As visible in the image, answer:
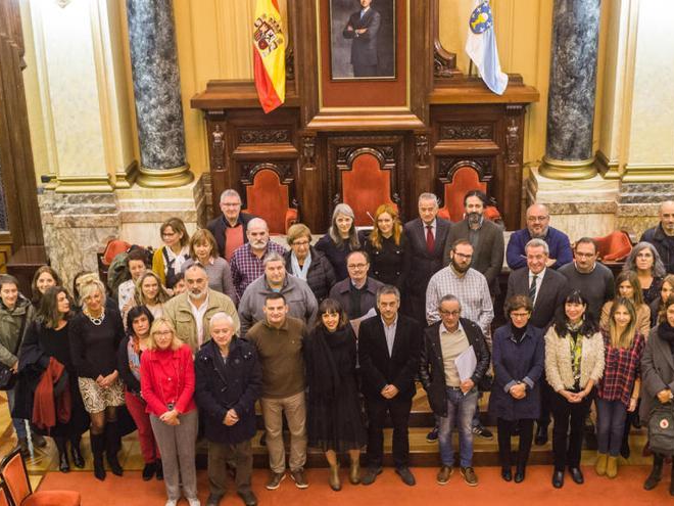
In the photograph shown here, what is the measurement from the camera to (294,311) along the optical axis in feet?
22.5

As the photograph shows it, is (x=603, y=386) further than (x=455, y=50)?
No

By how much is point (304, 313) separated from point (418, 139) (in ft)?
10.1

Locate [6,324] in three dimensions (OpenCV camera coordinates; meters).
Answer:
(-2.38, 0.51, 7.10)

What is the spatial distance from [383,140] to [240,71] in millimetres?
1584

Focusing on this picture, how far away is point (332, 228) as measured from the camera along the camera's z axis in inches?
290

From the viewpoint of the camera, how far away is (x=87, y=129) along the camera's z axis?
916cm

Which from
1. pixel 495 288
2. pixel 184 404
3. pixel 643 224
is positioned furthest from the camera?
pixel 643 224

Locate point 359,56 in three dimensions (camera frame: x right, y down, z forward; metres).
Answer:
(0.22, -1.83, 9.12)

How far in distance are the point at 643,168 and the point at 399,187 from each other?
233cm

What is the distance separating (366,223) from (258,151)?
126 centimetres

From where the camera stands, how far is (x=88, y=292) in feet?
21.6

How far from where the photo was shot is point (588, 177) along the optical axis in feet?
30.8

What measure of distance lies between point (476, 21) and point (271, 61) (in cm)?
195

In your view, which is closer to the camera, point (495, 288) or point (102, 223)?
point (495, 288)

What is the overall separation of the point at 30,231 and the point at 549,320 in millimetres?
5489

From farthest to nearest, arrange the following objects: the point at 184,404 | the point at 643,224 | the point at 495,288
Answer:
the point at 643,224 > the point at 495,288 > the point at 184,404

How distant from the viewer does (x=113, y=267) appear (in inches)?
293

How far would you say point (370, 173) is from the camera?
9518 mm

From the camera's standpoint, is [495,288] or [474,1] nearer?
[495,288]

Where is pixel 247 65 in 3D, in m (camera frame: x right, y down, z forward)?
(-0.88, -1.84, 9.64)

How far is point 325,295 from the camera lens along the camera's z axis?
732 cm

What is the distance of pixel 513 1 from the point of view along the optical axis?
9348mm
